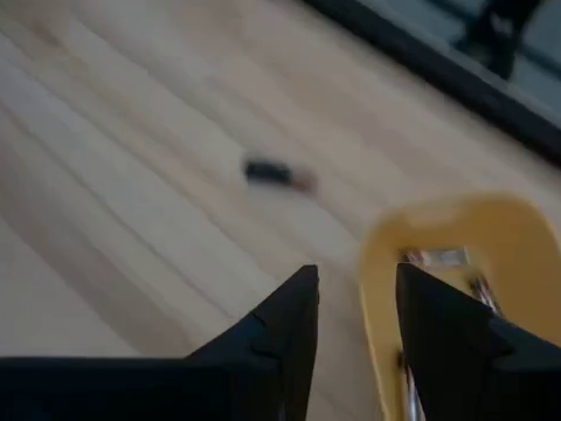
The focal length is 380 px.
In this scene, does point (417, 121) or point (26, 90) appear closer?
point (417, 121)

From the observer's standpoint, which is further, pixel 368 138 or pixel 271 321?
pixel 368 138

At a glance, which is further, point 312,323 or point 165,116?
point 165,116

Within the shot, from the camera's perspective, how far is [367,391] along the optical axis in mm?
218

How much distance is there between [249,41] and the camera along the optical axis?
310mm

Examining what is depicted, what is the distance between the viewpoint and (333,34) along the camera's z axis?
308 mm

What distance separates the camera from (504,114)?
262 millimetres

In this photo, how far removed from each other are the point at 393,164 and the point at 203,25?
19.4 centimetres

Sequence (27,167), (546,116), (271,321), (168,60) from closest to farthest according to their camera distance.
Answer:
(271,321) < (546,116) < (27,167) < (168,60)

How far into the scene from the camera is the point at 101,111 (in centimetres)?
29.7

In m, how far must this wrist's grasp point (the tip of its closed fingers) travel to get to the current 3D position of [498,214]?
0.136

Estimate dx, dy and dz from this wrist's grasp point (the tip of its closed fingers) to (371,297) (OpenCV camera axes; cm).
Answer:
(3.4, 3.4, 11.8)

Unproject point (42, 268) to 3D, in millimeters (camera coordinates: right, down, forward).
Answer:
(-152, 37, 258)

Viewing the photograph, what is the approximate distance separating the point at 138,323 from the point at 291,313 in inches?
7.73

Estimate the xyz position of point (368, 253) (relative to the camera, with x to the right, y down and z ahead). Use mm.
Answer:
(52, 25, 218)

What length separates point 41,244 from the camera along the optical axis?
0.263 meters

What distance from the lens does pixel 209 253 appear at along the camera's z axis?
25.3cm

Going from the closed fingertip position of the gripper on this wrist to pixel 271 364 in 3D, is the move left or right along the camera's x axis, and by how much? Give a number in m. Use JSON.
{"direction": "left", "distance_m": 0.022}

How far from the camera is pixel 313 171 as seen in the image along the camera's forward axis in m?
0.268

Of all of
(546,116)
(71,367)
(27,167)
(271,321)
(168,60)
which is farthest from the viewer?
(168,60)

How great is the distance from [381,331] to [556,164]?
0.586 ft

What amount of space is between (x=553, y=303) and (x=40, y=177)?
13.03 inches

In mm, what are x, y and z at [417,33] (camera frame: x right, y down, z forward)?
(107, -137, 285)

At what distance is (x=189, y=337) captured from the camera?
23.6 cm

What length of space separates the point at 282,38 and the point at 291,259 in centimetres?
18.2

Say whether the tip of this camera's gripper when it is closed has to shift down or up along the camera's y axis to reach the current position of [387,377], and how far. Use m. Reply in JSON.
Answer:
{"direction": "down", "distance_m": 0.077}

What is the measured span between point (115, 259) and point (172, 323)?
2.29 inches
